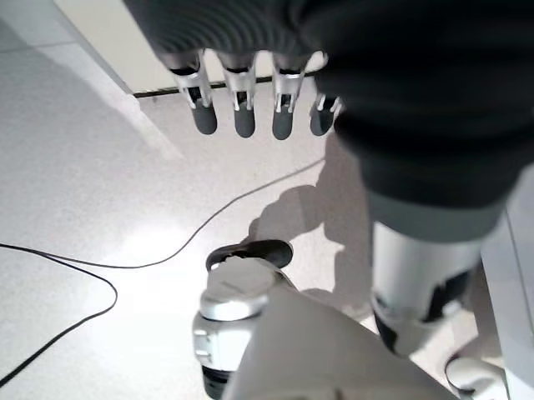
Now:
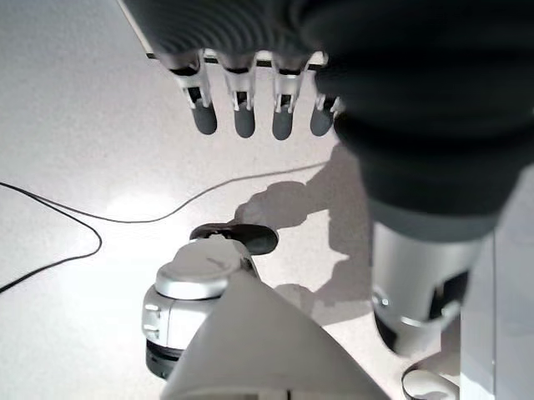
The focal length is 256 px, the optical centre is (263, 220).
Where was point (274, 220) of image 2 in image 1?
[286, 230]
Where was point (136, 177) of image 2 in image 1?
[144, 214]
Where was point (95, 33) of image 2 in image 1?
[81, 84]
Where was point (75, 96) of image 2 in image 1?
[72, 147]
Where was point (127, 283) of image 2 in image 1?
[153, 321]
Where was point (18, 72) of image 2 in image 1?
[14, 134]
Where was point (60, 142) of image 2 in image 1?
[65, 195]
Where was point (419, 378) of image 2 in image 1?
[462, 367]
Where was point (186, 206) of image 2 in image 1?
[197, 234]
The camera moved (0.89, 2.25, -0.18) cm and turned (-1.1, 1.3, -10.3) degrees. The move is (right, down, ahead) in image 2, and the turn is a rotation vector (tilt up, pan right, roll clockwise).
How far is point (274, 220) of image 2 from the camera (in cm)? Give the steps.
Same point in image 1: (286, 230)
Lens distortion: small
Corrected for the turn = (286, 230) rotated by (1.1, -1.3, 10.3) degrees = (278, 229)
Parallax in y = 229 − 220 = 9 px, too small to triangulate
Depth ≈ 58.3 cm
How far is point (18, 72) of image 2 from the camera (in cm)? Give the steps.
Same point in image 1: (14, 134)
Lens distortion: small
Corrected for the turn = (14, 134) rotated by (1.1, -1.3, 10.3) degrees = (21, 81)
Parallax in y = 81 − 72 = 9 px, too small to triangulate
Depth ≈ 53.1 cm
